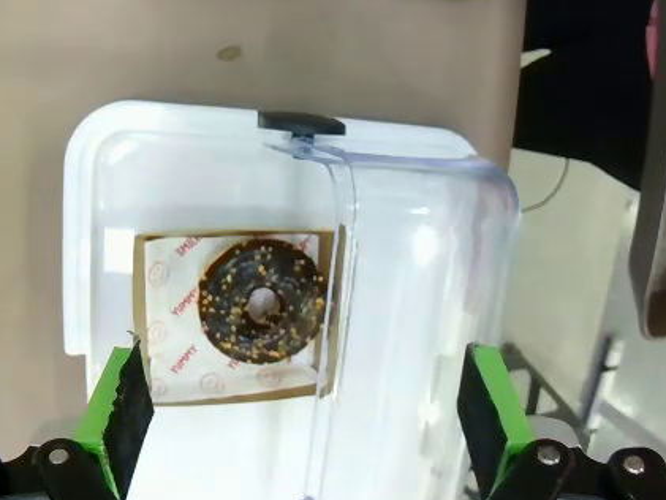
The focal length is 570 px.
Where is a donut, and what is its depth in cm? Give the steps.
Position in the image: (261, 303)
Opposite edges: (198, 301), (323, 301)
Span in the image = 323 - 198 = 125 px
Actual span ~ 8.9 cm
Distance from the camera = focal length * actual span / span in the image = 570 * 8.9 / 125 = 40.6 cm
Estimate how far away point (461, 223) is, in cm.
44.7
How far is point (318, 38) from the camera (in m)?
0.408
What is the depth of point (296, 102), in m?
0.412
